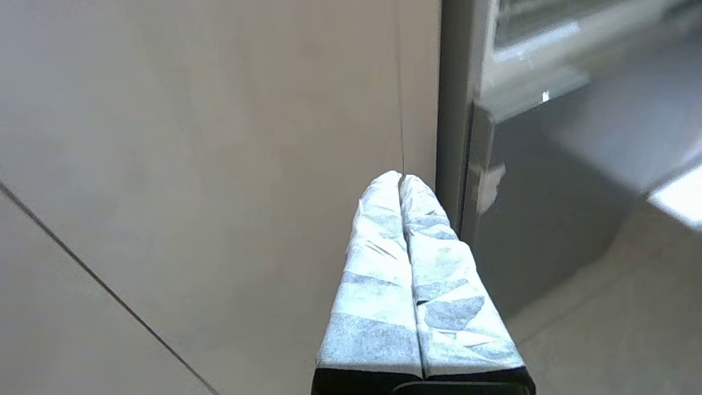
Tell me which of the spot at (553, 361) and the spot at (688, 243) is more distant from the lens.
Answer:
the spot at (688, 243)
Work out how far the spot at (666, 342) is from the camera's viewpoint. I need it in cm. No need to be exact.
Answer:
approx. 101 cm
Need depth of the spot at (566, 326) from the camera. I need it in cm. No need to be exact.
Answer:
approx. 107 cm
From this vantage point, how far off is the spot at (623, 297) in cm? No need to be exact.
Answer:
approx. 110 cm
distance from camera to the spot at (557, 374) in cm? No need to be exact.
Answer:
approx. 100 cm
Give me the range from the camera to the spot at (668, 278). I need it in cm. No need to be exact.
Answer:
approx. 112 cm
